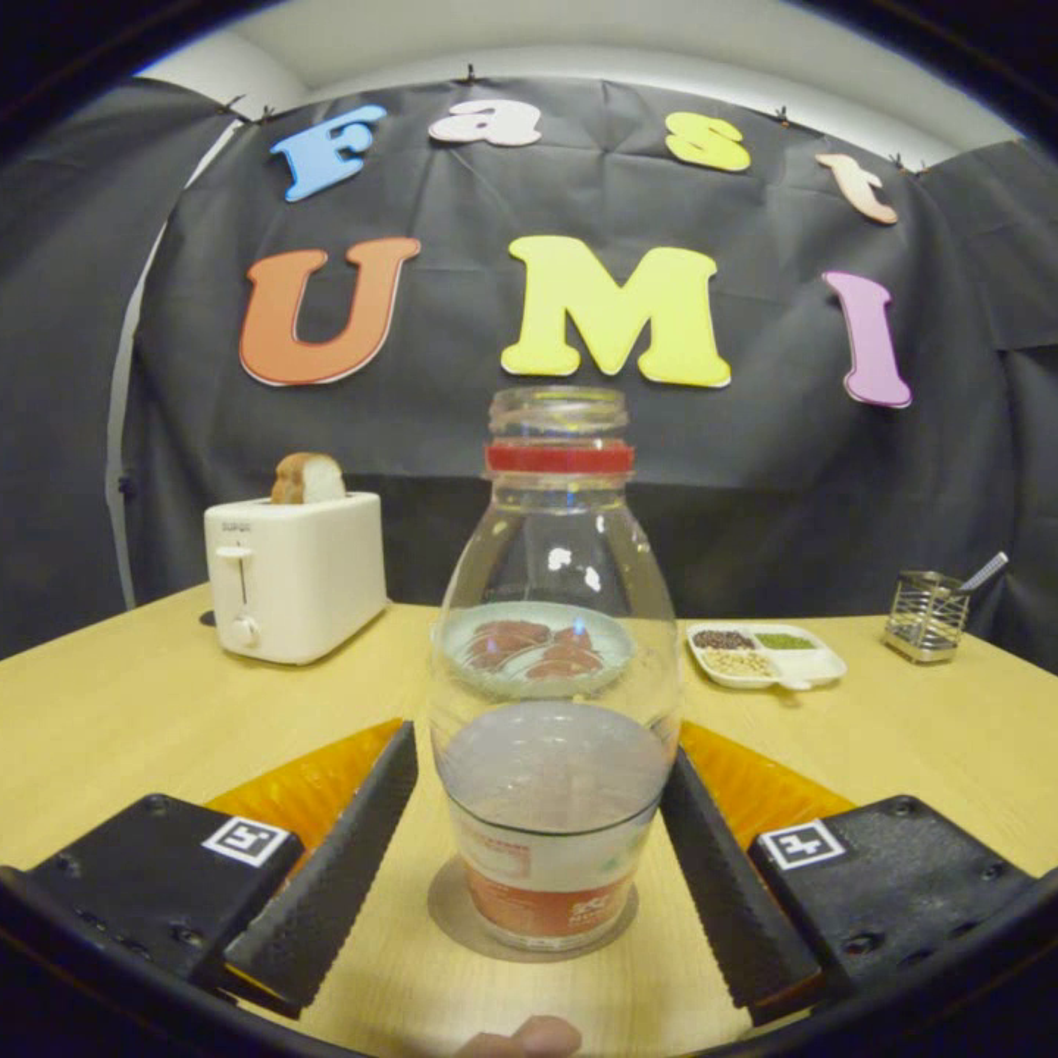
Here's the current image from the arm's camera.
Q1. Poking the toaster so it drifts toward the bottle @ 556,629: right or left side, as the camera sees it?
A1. left

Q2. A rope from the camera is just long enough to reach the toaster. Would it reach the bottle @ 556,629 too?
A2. yes

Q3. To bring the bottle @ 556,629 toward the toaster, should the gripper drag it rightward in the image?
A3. no

